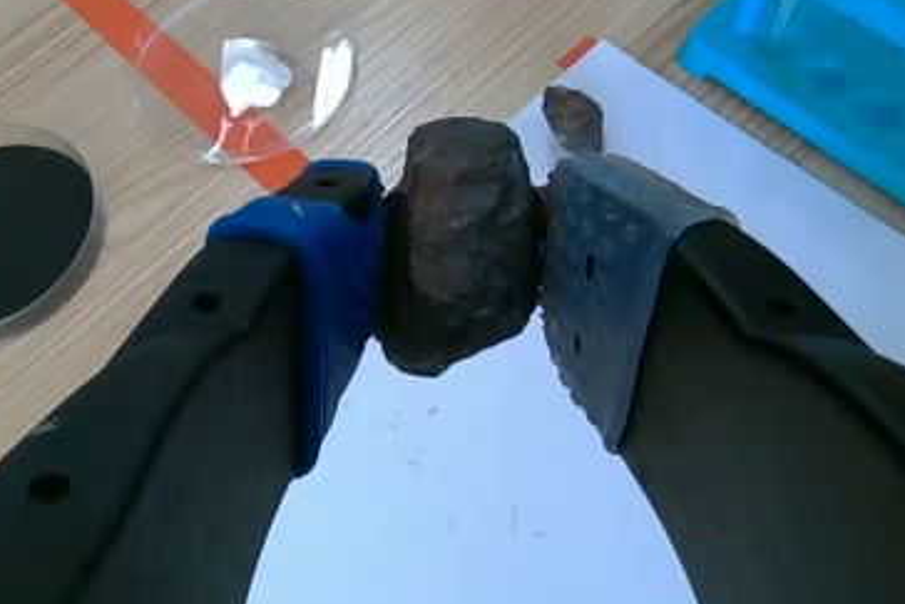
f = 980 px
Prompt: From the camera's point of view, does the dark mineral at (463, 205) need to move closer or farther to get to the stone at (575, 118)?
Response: farther

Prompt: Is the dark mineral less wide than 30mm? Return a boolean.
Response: true

